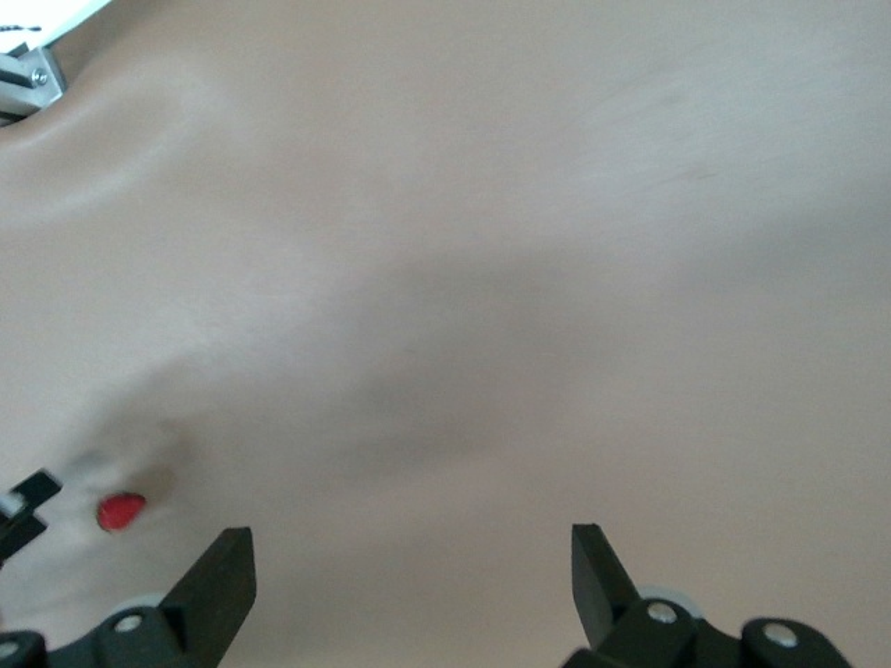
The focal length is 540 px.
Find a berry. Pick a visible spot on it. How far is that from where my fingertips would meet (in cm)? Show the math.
Where the fingertips would meet: at (413, 532), depth ≈ 16.4 cm
Berry: at (121, 510), depth ≈ 47.8 cm
Forward = object depth - fingertip depth = 47.8 - 16.4 = 31.4 cm
Right of the fingertips ≈ -28.2 cm
Down from the fingertips ≈ 9.6 cm
Distance = √(forward² + right² + down²) = √(31.4² + (-28.2)² + 9.6²) = 43.3 cm
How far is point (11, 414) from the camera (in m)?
0.492
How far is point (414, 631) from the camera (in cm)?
46.7
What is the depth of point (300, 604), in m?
0.481
